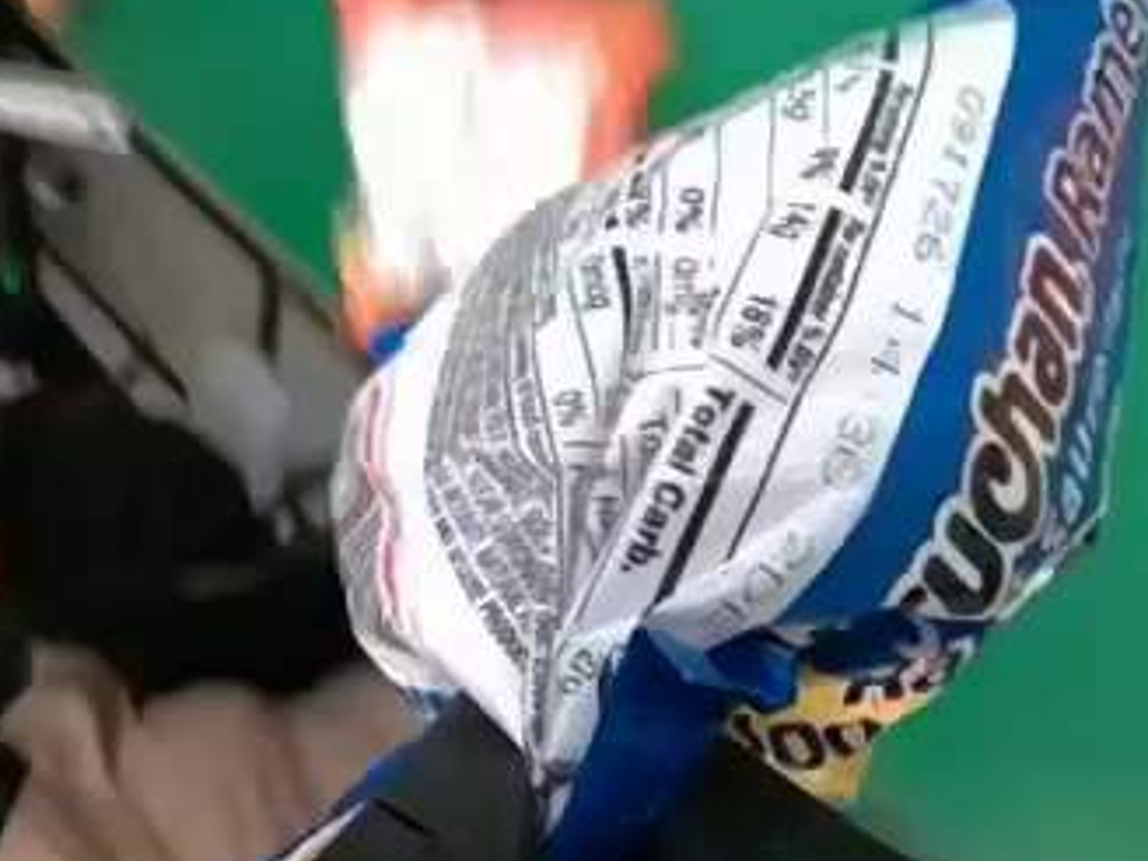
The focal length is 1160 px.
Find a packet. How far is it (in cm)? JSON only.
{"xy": [726, 456], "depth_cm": 8.6}
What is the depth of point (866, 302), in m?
0.087
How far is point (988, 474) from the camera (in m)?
0.087
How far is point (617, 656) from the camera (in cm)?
8.4
